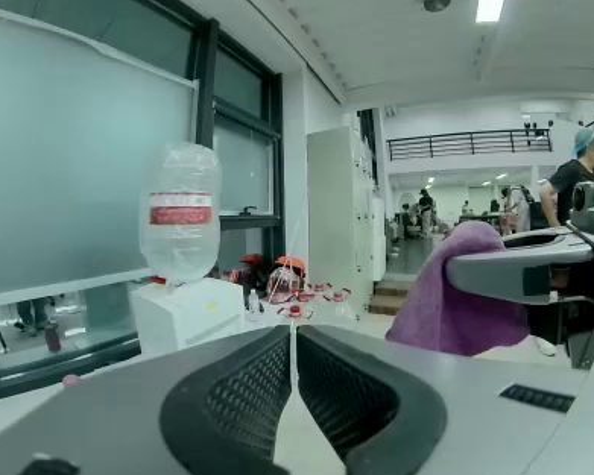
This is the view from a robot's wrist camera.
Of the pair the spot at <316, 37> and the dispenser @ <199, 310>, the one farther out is the spot at <316, 37>.
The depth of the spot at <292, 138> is 1.99m.
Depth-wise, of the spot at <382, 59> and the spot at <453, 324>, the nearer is the spot at <453, 324>.
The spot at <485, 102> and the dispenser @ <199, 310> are 6.99m apart.
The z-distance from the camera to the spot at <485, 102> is 4.17m.
